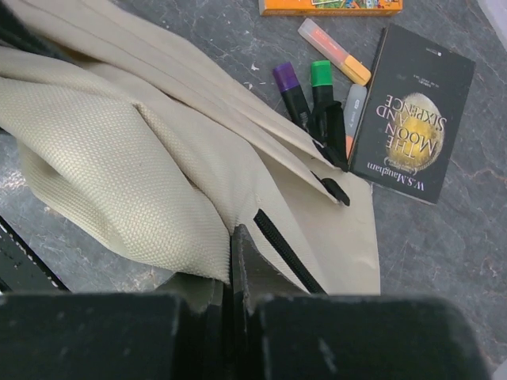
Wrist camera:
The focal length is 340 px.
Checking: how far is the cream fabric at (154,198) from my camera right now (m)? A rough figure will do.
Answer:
Close to 0.10 m.
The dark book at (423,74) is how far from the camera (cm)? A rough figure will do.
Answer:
I'd say 48 cm.
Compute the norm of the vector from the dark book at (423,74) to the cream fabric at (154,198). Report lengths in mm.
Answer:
504 mm
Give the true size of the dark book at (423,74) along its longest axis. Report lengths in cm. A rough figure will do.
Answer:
That's around 22 cm.
